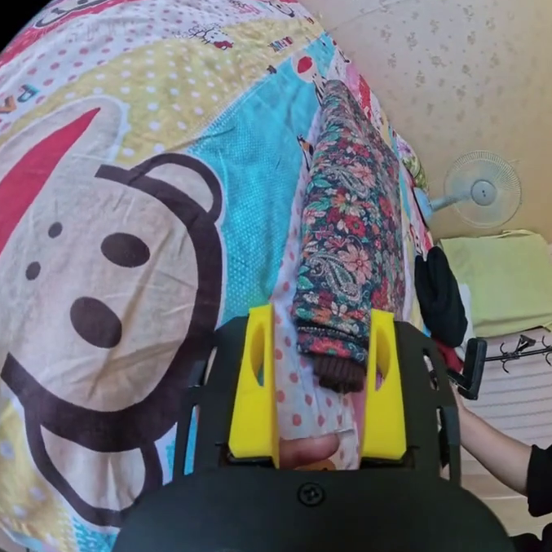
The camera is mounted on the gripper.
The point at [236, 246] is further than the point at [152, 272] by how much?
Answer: 0.051 meters
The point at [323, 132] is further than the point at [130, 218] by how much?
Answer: 0.211 meters
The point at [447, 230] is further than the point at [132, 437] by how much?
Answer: 1.664 meters
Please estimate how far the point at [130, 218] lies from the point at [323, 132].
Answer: 0.319 meters
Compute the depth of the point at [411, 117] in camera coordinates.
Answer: 1.101 meters
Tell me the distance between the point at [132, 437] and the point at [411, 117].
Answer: 1.719 meters
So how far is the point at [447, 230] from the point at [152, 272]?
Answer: 2.341 meters
